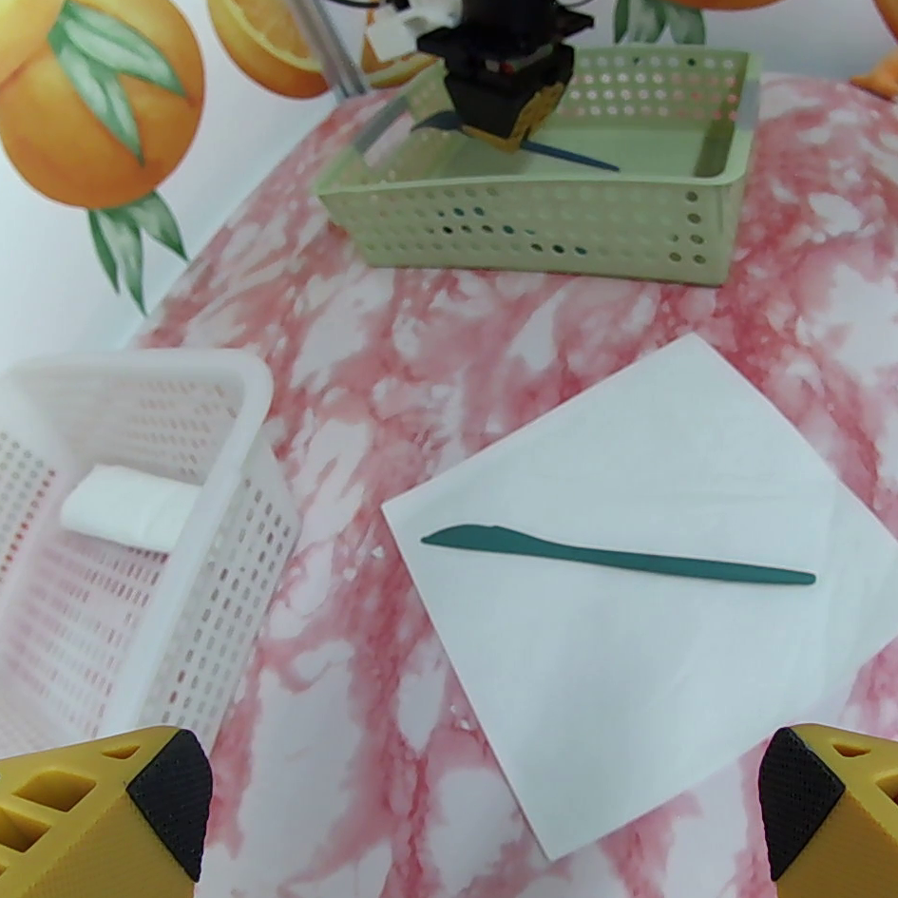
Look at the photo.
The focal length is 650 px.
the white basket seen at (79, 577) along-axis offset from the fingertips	25.5 centimetres
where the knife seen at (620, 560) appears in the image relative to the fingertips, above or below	Above
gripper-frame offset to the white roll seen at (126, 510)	21.4 centimetres left, 11.5 centimetres down, 26.1 centimetres forward
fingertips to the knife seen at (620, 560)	20.4 centimetres
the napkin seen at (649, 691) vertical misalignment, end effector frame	11.6 centimetres down
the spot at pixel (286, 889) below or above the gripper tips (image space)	Below
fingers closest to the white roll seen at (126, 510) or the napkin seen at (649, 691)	The napkin
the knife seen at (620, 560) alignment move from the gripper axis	7.6 centimetres right, 8.8 centimetres down
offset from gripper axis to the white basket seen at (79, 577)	27.2 centimetres left, 16.9 centimetres down
